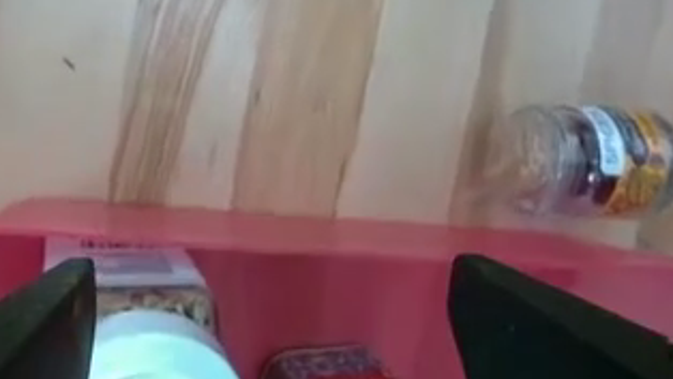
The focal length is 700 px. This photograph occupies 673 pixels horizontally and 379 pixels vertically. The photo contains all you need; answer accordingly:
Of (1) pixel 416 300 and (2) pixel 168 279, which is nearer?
(2) pixel 168 279

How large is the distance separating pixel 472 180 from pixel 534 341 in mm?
198

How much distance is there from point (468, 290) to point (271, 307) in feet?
0.543

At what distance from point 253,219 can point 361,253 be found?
3.9 cm

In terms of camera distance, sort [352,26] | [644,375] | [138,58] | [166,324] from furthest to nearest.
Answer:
[352,26], [138,58], [166,324], [644,375]

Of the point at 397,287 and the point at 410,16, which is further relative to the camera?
the point at 397,287

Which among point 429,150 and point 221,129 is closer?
point 221,129

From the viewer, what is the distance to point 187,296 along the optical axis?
164 mm

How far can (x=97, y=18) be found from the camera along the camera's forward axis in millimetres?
218

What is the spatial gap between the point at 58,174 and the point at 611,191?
18.9cm

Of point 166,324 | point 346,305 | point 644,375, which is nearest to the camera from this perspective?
point 644,375

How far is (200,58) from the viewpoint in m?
0.234

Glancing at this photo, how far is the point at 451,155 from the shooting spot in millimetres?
278

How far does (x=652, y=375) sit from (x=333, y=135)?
191 millimetres

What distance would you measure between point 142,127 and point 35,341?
0.538 feet

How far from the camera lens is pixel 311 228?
250mm

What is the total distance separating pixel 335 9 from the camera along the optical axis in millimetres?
248

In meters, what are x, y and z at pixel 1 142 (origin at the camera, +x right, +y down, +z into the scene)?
(-0.111, -0.015, 0.214)

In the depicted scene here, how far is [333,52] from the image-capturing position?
9.89 inches

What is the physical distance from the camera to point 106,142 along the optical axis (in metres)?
0.227

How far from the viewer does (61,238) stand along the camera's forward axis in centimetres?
17.8

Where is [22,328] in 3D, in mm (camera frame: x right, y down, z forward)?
(-36, 16, 75)

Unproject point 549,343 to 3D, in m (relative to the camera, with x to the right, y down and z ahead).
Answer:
(0.024, 0.018, 0.086)
